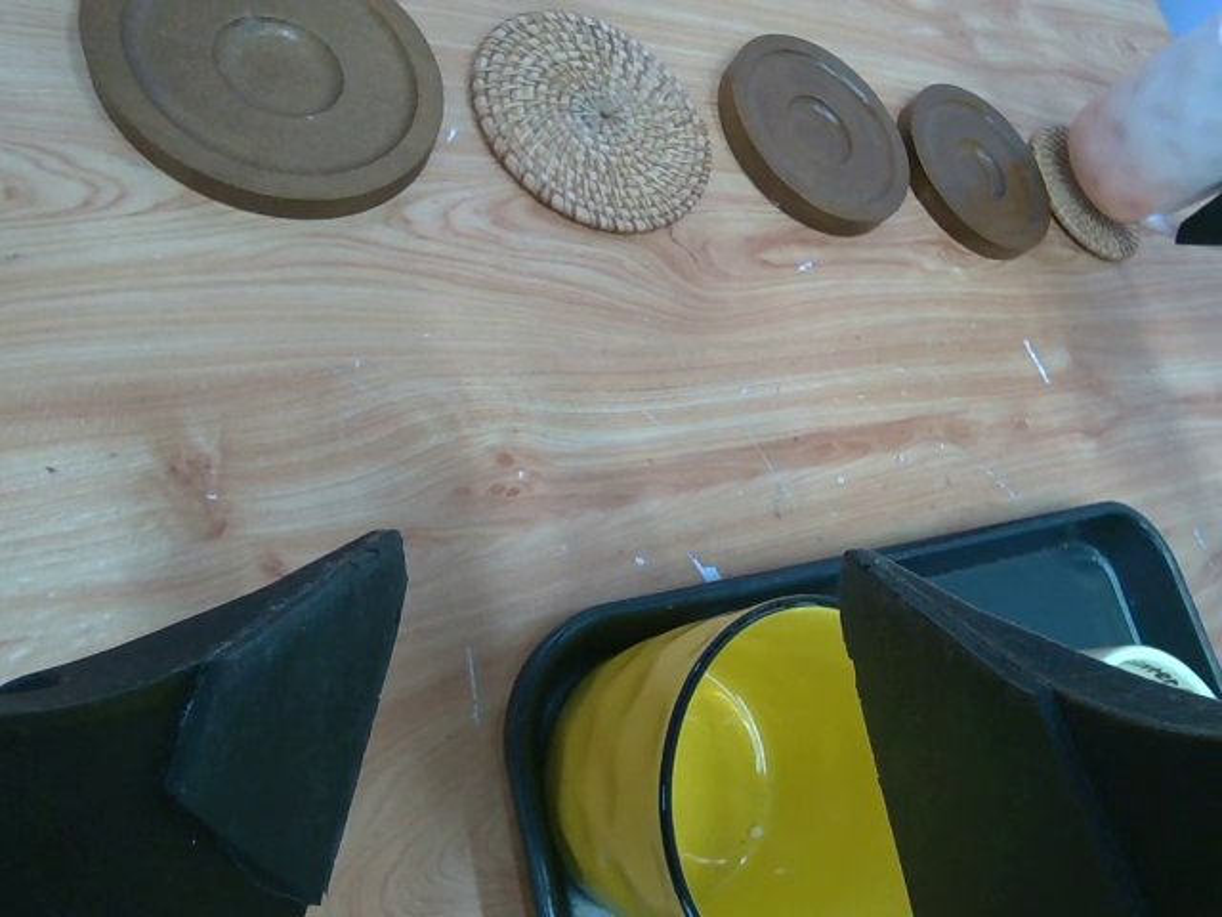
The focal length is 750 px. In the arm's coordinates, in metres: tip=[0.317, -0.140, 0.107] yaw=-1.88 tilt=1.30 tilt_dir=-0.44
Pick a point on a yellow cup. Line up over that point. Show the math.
Yellow cup: at (715, 778)
Going straight down, the gripper lands at: (491, 634)
Gap right in the picture ≈ 0.076 m
Gap up in the picture ≈ -0.040 m
Picture right, in the arm's axes = (cos(yaw), sin(yaw)) = (cos(-1.88), sin(-1.88)) = (-0.304, -0.953)
Picture up, in the arm's axes = (-sin(yaw), cos(yaw)) = (0.953, -0.304)
Move = gap right * picture right + gap up * picture up = 0.076 * (-0.304, -0.953) + (-0.040) * (0.953, -0.304) = (-0.061, -0.060) m
New position = tip + move = (0.317, -0.140) + (-0.061, -0.060) = (0.256, -0.200) m
Distance to move = sqrt((-0.061)^2 + (-0.060)^2) = 0.086 m
Lined up already (within 0.02 m)? 0.086 >= 0.02, so no
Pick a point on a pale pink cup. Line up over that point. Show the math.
Pale pink cup: at (1142, 142)
Going straight down, the gripper lands at: (491, 634)
Gap right in the picture ≈ 0.329 m
Gap up in the picture ≈ 0.295 m
Picture right, in the arm's axes = (cos(yaw), sin(yaw)) = (cos(-1.88), sin(-1.88)) = (-0.304, -0.953)
Picture up, in the arm's axes = (-sin(yaw), cos(yaw)) = (0.953, -0.304)
Move = gap right * picture right + gap up * picture up = 0.329 * (-0.304, -0.953) + 0.295 * (0.953, -0.304) = (0.181, -0.403) m
New position = tip + move = (0.317, -0.140) + (0.181, -0.403) = (0.498, -0.543) m
Distance to move = sqrt(0.181^2 + (-0.403)^2) = 0.442 m
Lined up already (within 0.02 m)? 0.442 >= 0.02, so no
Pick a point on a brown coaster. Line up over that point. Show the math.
Brown coaster: at (281, 106)
Going straight down, the gripper lands at: (491, 634)
Gap right in the picture ≈ -0.092 m
Gap up in the picture ≈ 0.162 m
Picture right, in the arm's axes = (cos(yaw), sin(yaw)) = (cos(-1.88), sin(-1.88)) = (-0.304, -0.953)
Picture up, in the arm's axes = (-sin(yaw), cos(yaw)) = (0.953, -0.304)
Move = gap right * picture right + gap up * picture up = -0.092 * (-0.304, -0.953) + 0.162 * (0.953, -0.304) = (0.182, 0.038) m
New position = tip + move = (0.317, -0.140) + (0.182, 0.038) = (0.499, -0.102) m
Distance to move = sqrt(0.182^2 + 0.038^2) = 0.186 m
Lined up already (within 0.02 m)? 0.186 >= 0.02, so no
